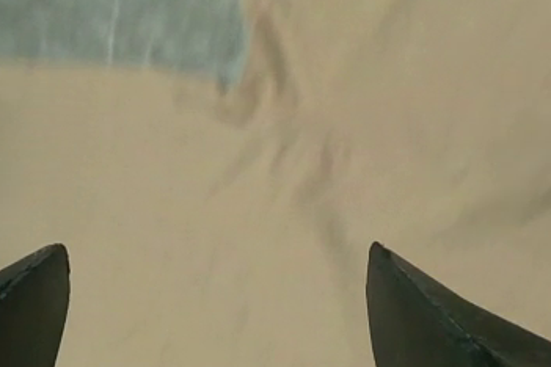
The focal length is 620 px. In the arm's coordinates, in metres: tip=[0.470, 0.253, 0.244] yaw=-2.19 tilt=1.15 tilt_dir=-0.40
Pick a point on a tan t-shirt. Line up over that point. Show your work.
Tan t-shirt: at (415, 109)
Where the gripper would land: (403, 296)
Error right in the picture ≈ 0.013 m
Error up in the picture ≈ 0.109 m
Picture right, in the arm's axes = (cos(yaw), sin(yaw)) = (cos(-2.19), sin(-2.19)) = (-0.580, -0.814)
Picture up, in the arm's axes = (-sin(yaw), cos(yaw)) = (0.814, -0.580)
Move = error right × picture right + error up × picture up = 0.013 × (-0.580, -0.814) + 0.109 × (0.814, -0.580) = (0.081, -0.074) m
Target = tip + move = (0.470, 0.253) + (0.081, -0.074) = (0.551, 0.179) m
Distance to move = √(0.081² + (-0.074)²) = 0.110 m
Lined up already (within 0.02 m)? 0.110 ≥ 0.02, so no
